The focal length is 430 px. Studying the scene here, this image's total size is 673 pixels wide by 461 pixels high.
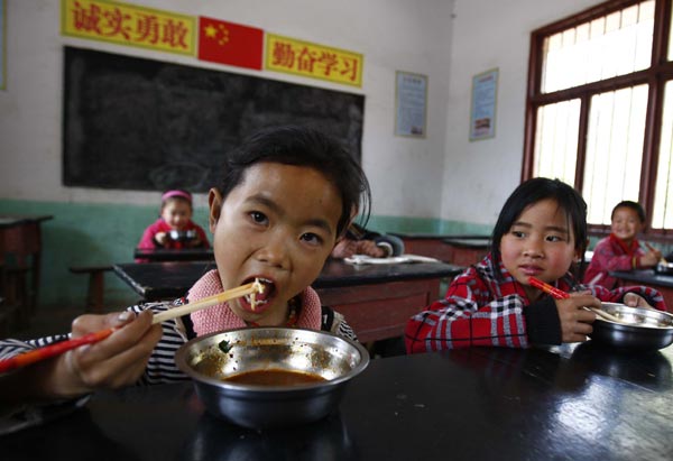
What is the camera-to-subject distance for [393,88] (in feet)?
19.9

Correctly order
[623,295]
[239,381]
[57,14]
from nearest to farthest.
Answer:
[239,381] < [623,295] < [57,14]

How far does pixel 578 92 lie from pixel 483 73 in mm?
1468

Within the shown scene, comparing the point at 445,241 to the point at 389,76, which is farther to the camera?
the point at 389,76

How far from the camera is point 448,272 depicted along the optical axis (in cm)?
257

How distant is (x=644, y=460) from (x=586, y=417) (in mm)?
114

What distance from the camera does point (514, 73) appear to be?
5.57 metres

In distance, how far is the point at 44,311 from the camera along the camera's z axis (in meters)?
4.32

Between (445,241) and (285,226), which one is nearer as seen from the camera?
(285,226)

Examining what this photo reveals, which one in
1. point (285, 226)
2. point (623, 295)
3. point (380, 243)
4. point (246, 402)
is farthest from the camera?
point (380, 243)

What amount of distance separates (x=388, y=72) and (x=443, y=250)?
262 cm

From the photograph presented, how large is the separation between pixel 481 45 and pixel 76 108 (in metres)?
5.14

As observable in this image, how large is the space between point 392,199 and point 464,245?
2027 mm

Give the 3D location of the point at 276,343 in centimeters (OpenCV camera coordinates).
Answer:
(-11, 20, 77)

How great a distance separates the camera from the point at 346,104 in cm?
569

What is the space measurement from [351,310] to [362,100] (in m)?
4.18

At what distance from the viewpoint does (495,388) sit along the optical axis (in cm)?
78

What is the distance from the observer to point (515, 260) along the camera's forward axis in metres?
1.37

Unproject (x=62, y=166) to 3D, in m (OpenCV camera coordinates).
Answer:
(-2.72, -0.63, 4.29)

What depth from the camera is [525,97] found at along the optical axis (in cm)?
541

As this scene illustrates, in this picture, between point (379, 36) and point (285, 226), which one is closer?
point (285, 226)

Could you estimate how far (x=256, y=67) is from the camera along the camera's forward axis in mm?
5086

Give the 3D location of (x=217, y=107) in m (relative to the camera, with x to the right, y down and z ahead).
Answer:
(-1.36, -1.40, 4.89)
